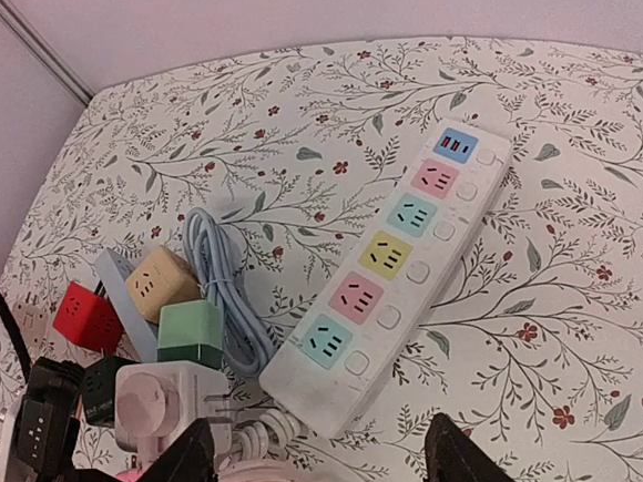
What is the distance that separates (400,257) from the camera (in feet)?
0.99

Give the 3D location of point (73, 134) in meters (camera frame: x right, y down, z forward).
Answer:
(-0.507, -0.219, 0.641)

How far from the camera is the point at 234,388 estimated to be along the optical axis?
0.32 meters

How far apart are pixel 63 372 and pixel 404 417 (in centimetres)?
23.8

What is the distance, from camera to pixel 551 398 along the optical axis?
0.24 meters

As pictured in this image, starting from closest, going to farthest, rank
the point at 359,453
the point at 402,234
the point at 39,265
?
the point at 359,453 → the point at 402,234 → the point at 39,265

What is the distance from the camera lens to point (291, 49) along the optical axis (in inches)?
20.58

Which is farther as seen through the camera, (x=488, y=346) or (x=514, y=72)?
(x=514, y=72)

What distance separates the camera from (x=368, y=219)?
35.5 centimetres

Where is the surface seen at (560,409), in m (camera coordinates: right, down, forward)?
(0.185, 0.129, 0.232)

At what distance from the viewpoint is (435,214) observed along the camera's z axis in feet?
1.02

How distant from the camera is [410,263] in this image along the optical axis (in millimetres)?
297

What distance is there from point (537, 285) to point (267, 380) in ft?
0.78

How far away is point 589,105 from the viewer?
0.34m

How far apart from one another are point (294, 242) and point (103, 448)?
1.026 ft

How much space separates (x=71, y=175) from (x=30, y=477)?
1.953ft

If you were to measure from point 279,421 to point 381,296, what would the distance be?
0.14 meters

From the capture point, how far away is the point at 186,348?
0.727 feet

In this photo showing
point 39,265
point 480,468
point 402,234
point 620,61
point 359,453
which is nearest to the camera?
point 480,468

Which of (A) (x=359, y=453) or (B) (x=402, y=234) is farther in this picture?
(B) (x=402, y=234)

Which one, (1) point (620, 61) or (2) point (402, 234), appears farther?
(1) point (620, 61)

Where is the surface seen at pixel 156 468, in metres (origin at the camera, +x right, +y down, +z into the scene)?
(-0.035, 0.049, 0.066)

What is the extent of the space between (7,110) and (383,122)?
71.7 cm
